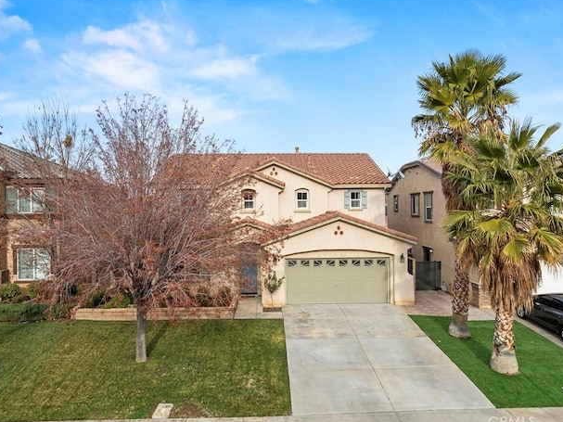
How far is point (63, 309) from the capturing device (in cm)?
1532

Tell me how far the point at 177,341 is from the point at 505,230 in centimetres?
1110

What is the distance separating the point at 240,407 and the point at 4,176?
15844 millimetres

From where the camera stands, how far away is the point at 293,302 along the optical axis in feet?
58.3

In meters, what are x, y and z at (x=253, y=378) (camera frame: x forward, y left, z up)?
(10.63, 0.80, -4.82)

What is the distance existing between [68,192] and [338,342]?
33.4ft

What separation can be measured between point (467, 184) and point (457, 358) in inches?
221

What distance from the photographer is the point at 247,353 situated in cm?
1222

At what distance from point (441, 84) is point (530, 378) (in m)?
9.86

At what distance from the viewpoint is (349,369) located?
1118cm

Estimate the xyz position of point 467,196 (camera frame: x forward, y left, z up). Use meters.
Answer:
(10.65, -5.42, 0.43)

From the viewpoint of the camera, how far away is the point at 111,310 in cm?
1550

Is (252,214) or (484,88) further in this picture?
(252,214)

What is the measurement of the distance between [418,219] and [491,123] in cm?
1167

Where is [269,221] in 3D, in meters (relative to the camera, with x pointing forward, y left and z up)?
(21.87, 0.71, -0.61)

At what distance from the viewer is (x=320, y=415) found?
8.87 meters

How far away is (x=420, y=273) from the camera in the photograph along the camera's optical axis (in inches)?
835

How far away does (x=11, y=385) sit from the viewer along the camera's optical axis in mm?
10373

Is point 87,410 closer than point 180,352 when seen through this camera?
Yes

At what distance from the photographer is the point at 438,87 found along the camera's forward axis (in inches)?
521

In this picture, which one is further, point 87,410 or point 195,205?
point 195,205

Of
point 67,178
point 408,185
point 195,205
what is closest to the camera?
point 195,205

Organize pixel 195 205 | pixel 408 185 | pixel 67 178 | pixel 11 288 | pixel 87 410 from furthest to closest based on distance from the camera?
pixel 408 185
pixel 11 288
pixel 67 178
pixel 195 205
pixel 87 410
